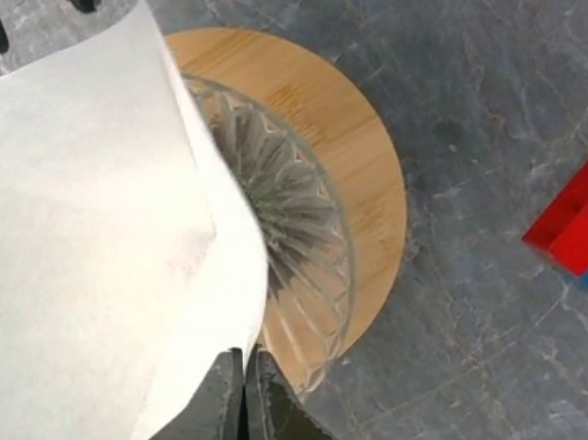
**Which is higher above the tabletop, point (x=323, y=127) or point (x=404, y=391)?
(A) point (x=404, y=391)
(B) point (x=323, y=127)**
B

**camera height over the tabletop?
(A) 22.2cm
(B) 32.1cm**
B

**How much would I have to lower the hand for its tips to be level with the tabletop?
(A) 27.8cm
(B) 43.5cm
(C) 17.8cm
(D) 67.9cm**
C

